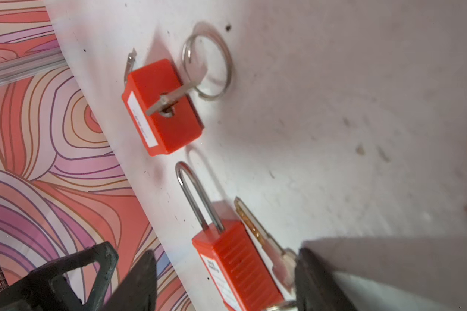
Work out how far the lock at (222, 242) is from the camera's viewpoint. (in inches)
Approximately 4.9 in.

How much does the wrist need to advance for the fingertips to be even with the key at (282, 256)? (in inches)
The key at (282, 256) is 0.4 in ahead.

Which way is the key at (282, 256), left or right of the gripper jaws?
Pretty sure it's right.

